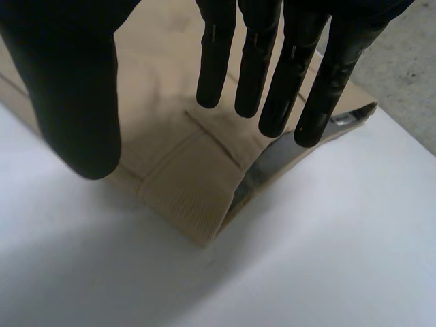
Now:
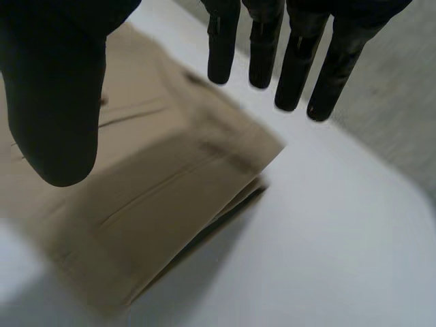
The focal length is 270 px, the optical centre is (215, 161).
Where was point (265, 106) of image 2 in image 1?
[366, 136]
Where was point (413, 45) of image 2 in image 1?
out of view
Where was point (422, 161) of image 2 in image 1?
out of view
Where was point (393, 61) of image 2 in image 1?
out of view
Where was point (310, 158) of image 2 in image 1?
[420, 211]
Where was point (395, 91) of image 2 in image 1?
out of view
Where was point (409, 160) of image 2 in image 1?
out of view
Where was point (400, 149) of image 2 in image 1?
out of view
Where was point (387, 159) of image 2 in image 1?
out of view
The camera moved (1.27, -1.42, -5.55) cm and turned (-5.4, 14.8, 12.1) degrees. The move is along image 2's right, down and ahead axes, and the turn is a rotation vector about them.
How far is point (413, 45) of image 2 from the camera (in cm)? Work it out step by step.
Same point in image 1: out of view, so can't triangulate
Estimated depth ≈ 51.0 cm
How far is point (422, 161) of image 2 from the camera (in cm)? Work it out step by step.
Same point in image 1: out of view, so can't triangulate
Estimated depth ≈ 57.4 cm
